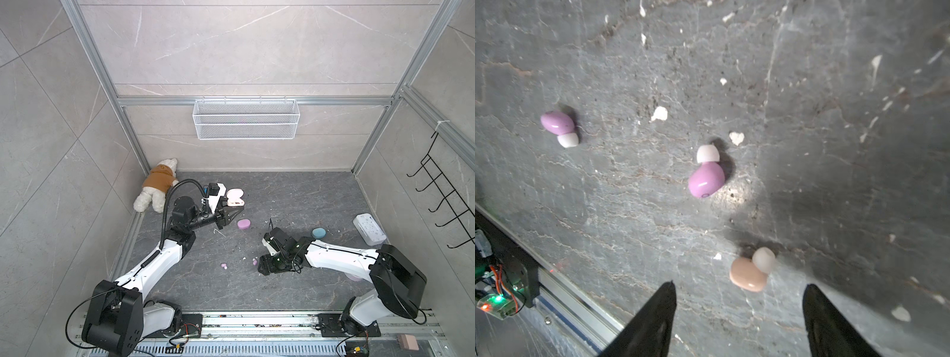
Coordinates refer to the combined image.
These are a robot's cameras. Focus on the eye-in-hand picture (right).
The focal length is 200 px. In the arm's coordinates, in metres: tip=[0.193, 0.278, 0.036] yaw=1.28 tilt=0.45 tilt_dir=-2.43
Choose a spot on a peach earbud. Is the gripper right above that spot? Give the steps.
Peach earbud: pixel (747, 277)
Going straight down, the gripper lands at: (756, 267)
Gap right in the image ≈ -0.005 m
Gap up in the image ≈ -0.006 m
Image right, in the arm's axes = (cos(yaw), sin(yaw)) = (cos(1.28), sin(1.28)) = (0.287, 0.958)
Image up, in the arm's axes = (-sin(yaw), cos(yaw)) = (-0.958, 0.287)
Move = gap right × image right + gap up × image up = -0.005 × (0.287, 0.958) + (-0.006) × (-0.958, 0.287) = (0.004, -0.007) m
Target = tip + move = (0.193, 0.278) + (0.004, -0.007) = (0.197, 0.271) m
Length of the move = √(0.004² + (-0.007)²) = 0.008 m
Lined up (within 0.02 m)? 0.008 < 0.02, so yes
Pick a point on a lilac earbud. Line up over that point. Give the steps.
Lilac earbud: pixel (706, 179)
Going straight down, the gripper lands at: (756, 267)
Gap right in the image ≈ -0.025 m
Gap up in the image ≈ 0.047 m
Image right, in the arm's axes = (cos(yaw), sin(yaw)) = (cos(1.28), sin(1.28)) = (0.287, 0.958)
Image up, in the arm's axes = (-sin(yaw), cos(yaw)) = (-0.958, 0.287)
Move = gap right × image right + gap up × image up = -0.025 × (0.287, 0.958) + 0.047 × (-0.958, 0.287) = (-0.052, -0.010) m
Target = tip + move = (0.193, 0.278) + (-0.052, -0.010) = (0.141, 0.268) m
Length of the move = √((-0.052)² + (-0.010)²) = 0.053 m
Already lined up (within 0.02 m)? 0.053 ≥ 0.02, so no
